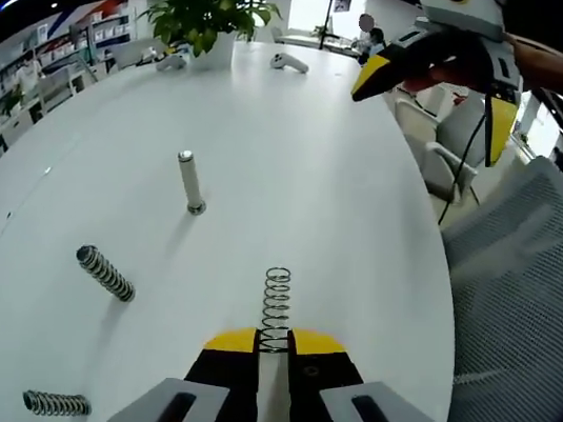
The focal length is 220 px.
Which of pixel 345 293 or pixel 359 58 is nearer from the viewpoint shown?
pixel 345 293

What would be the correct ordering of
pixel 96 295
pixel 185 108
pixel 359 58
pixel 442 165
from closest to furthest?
pixel 96 295 < pixel 185 108 < pixel 442 165 < pixel 359 58

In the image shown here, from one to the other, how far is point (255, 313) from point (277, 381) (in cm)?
4.9

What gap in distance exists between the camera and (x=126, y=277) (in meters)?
0.136

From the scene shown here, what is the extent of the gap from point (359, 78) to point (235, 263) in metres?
0.177

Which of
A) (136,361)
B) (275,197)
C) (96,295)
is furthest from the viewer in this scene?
(275,197)

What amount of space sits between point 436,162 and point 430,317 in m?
1.024

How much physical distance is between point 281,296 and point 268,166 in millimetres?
144

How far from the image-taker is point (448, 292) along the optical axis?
15.8cm

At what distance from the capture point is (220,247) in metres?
0.166

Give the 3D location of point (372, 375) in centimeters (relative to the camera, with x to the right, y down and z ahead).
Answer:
(6.2, 10.9, 11.0)

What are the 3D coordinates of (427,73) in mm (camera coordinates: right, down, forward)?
(136, -132, 144)

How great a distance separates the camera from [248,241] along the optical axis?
174mm

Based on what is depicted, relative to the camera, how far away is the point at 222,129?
29.2 centimetres

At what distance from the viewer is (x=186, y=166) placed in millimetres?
152

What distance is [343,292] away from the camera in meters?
0.153

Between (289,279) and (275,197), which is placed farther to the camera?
(275,197)

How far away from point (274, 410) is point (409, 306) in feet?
0.425

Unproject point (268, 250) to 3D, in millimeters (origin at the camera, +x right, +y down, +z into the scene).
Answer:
(-10, 31, 170)

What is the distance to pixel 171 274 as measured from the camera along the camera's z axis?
145mm

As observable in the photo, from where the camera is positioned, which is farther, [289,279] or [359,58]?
[359,58]

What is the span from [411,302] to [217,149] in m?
0.260

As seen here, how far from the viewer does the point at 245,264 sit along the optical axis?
16.0 centimetres
